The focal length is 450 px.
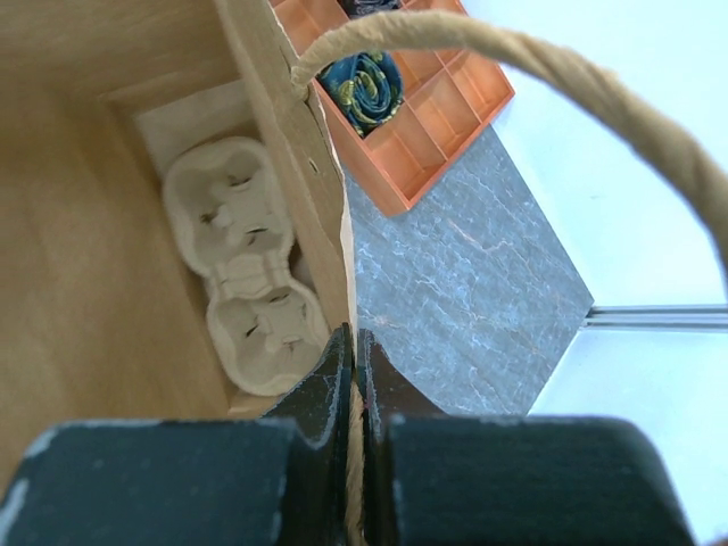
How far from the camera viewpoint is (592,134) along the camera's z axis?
0.575 metres

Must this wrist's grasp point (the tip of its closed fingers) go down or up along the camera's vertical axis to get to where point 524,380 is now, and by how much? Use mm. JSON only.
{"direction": "down", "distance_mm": 132}

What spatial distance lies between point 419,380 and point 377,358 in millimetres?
450

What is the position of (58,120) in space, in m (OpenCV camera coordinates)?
(-0.172, -0.088, 0.250)

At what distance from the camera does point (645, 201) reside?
586 mm

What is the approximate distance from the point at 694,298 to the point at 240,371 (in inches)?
24.88

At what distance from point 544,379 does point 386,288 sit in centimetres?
30.8

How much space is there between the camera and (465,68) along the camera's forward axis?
1.989ft

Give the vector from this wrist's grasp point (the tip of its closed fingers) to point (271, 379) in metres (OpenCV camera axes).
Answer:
(-0.073, 0.066, 0.216)

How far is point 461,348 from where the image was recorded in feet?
1.904

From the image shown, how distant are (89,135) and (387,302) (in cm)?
34.4

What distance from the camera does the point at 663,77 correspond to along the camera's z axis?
1.581 ft

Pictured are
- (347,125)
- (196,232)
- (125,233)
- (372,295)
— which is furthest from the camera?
(372,295)

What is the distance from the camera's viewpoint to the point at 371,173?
48.9 centimetres

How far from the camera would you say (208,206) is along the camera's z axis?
0.357m

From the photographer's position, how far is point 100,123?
287mm

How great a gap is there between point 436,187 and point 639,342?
0.396 m

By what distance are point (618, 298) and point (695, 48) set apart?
38.8cm

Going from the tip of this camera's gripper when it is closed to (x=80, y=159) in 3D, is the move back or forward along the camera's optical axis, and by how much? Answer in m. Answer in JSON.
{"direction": "forward", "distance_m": 0.115}

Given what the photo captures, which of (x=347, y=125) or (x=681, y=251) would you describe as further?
(x=681, y=251)

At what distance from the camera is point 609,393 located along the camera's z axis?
62.5 centimetres

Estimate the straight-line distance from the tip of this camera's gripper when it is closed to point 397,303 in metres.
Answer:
0.388

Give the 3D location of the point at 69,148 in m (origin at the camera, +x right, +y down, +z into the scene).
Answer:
(-0.170, -0.073, 0.257)

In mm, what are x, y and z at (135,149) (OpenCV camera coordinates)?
(-165, -91, 322)

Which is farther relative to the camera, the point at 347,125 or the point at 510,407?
the point at 510,407

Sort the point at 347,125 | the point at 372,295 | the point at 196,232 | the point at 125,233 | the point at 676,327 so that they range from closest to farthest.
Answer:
the point at 125,233 → the point at 196,232 → the point at 347,125 → the point at 372,295 → the point at 676,327

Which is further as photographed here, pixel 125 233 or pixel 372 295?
pixel 372 295
